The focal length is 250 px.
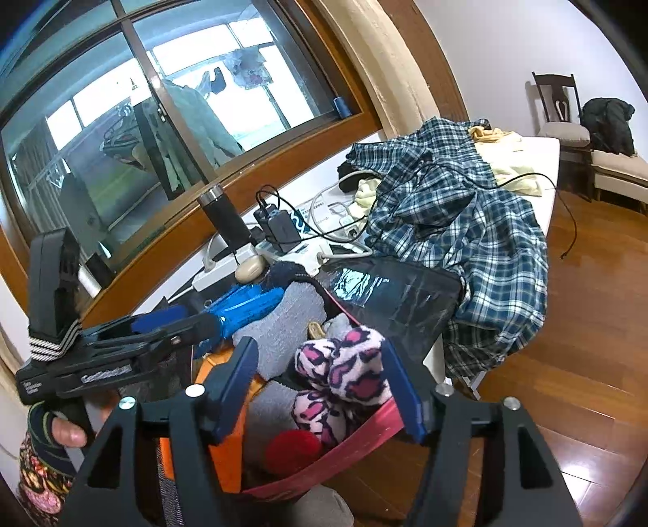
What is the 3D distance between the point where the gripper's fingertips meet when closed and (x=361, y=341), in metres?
0.026

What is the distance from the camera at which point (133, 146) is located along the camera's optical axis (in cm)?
81.4

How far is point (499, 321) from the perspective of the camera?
0.201 meters

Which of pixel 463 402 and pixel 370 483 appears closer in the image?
pixel 463 402

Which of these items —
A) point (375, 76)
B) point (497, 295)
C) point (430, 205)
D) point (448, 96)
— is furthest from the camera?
point (448, 96)

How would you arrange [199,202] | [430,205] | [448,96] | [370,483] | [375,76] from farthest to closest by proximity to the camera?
[448,96], [375,76], [370,483], [199,202], [430,205]

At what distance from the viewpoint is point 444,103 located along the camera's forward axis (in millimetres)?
1397

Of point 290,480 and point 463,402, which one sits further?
point 290,480

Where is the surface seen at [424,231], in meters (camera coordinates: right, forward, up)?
(0.159, 0.346, 0.068)

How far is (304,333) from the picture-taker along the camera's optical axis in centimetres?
21.5

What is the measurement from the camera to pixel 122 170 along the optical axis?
32.79 inches

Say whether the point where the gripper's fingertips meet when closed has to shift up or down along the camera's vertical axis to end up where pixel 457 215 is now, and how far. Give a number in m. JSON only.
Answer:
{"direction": "up", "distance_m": 0.116}

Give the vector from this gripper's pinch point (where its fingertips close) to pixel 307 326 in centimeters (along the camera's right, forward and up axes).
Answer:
(-1.1, 8.8, -0.7)

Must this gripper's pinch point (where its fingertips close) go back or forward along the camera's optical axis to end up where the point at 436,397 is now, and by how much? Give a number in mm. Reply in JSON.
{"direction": "back", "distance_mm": 60}

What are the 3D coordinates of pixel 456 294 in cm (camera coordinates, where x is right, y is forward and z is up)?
(14.6, 23.6, -1.8)

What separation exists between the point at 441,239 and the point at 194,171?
0.906 meters

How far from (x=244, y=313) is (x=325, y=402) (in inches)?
4.12

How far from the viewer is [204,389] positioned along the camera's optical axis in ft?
0.244

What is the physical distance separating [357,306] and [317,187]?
72.0cm

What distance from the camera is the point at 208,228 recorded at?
2.325ft

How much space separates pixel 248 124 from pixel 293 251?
2.476 feet

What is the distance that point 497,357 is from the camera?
0.236 m

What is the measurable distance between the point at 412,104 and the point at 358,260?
970mm

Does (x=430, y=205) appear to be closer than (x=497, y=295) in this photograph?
No

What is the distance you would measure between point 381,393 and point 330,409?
0.165 feet

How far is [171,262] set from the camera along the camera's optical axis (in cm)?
66.0

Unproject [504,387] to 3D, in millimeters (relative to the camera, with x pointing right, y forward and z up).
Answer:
(657, 631, -390)
